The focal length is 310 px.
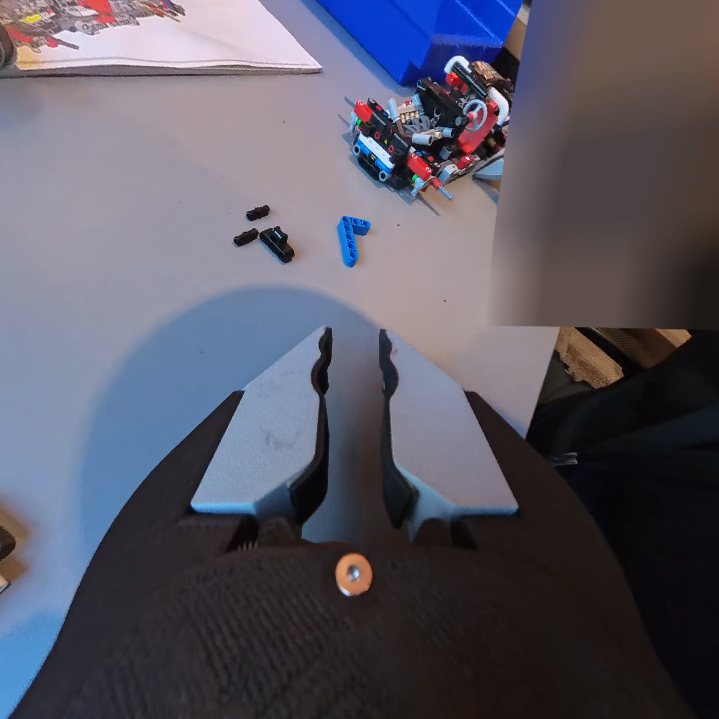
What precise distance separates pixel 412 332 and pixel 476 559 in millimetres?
169

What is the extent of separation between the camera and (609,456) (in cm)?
21.8

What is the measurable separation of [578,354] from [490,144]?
1.103 meters

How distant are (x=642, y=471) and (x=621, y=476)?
1.4 centimetres

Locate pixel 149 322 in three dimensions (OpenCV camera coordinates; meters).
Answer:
(-0.101, -0.018, 0.147)

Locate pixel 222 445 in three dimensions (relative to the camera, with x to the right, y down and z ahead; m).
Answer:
(-0.034, 0.022, 0.076)

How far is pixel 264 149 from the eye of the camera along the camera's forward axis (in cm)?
22.9

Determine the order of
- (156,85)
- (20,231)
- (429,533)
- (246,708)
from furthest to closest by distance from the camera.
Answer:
(156,85) → (20,231) → (429,533) → (246,708)

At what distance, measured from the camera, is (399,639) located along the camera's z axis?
43mm

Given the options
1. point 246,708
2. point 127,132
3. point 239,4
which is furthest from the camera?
point 239,4

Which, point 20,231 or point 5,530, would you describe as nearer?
point 5,530

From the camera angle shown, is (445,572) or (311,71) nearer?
(445,572)

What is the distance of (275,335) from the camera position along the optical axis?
171 millimetres

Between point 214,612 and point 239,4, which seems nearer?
point 214,612

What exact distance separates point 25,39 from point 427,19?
13.05 inches

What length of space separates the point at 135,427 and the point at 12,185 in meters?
0.136

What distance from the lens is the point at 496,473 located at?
0.231 ft

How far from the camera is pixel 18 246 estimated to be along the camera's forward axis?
0.138 m

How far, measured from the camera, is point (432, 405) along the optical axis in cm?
8.9

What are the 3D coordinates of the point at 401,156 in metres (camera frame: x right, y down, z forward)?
(0.034, -0.164, 0.250)

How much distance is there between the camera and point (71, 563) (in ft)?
0.344

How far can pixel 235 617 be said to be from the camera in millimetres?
45

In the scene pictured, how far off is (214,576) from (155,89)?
0.972 ft
